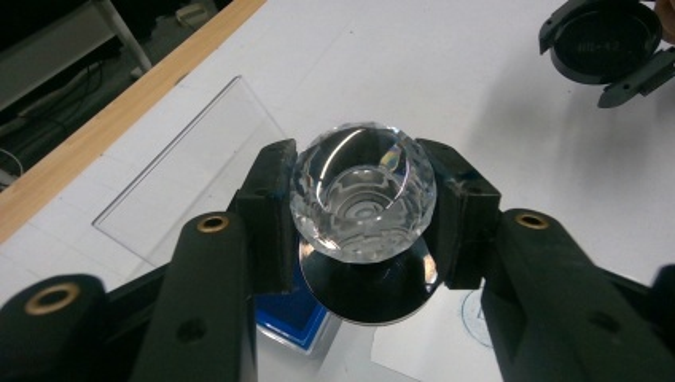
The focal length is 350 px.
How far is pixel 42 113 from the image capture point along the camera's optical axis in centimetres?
162.7

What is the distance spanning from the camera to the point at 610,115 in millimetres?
298

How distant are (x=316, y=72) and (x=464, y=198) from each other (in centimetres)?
34.6

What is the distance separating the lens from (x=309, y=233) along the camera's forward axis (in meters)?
0.092

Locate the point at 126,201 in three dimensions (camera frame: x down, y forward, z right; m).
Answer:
(0.006, 0.198, -0.121)

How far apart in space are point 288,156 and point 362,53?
0.337 metres

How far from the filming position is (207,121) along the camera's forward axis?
0.235 metres

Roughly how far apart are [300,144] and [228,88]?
0.328 feet

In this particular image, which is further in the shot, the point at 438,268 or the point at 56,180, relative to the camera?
the point at 56,180

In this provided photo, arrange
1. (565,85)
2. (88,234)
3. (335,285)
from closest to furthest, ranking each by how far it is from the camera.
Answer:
1. (335,285)
2. (88,234)
3. (565,85)

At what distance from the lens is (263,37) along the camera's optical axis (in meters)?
0.455

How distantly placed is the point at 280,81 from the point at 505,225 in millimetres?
357

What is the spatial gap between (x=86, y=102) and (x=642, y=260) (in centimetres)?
205.3

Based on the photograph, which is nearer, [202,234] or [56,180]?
[202,234]

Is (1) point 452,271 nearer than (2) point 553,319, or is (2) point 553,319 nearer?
(2) point 553,319

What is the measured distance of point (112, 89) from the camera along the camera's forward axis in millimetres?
1675

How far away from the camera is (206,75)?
422 millimetres

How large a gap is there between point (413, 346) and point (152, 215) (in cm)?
18.3

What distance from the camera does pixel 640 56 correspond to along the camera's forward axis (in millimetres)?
204

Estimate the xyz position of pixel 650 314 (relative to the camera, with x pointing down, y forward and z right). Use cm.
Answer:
(2.3, 6.5, 5.9)

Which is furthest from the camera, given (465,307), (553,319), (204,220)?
(465,307)

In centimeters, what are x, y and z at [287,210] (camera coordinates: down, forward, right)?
(0.5, 8.9, -1.3)

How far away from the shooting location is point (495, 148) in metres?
0.293
